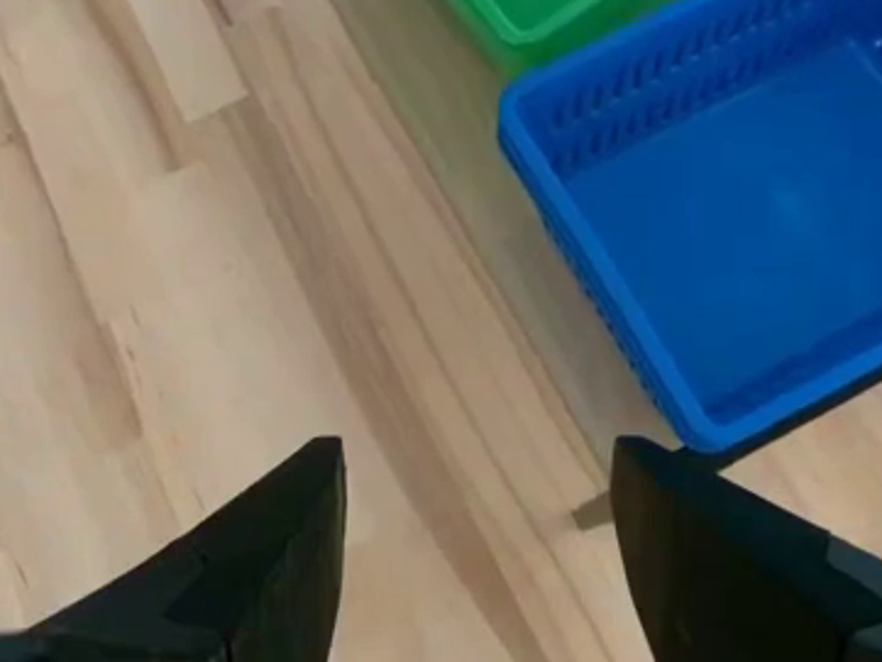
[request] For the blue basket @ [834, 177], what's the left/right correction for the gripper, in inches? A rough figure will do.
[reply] The lateral move that lines the hand up with the blue basket @ [834, 177] is 5 in to the right.
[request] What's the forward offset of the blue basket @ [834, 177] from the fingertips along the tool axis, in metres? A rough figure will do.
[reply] Along the tool axis, the blue basket @ [834, 177] sits beyond the tool tip by 0.17 m.
